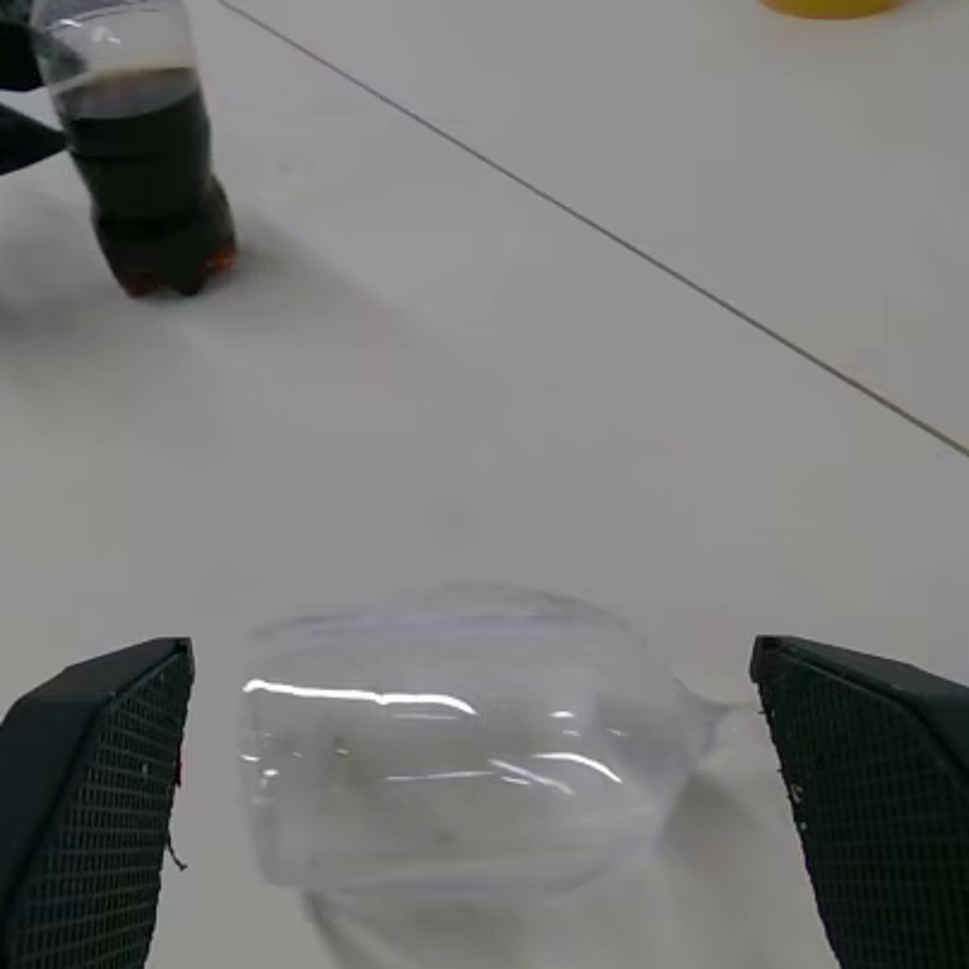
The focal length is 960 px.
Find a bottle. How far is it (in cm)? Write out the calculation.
Pixel: (119, 61)
Edge pixels: (74, 156), (208, 127)
Span in pixels = √((208 − 74)² + (156 − 127)²) = 137 px
Actual span ≈ 5.0 cm
Distance from the camera = focal length × actual span ÷ span in pixels = 960 × 5.0 ÷ 137 = 35.0 cm
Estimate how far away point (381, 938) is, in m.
0.215
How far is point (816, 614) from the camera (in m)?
0.255
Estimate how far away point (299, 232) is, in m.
0.420
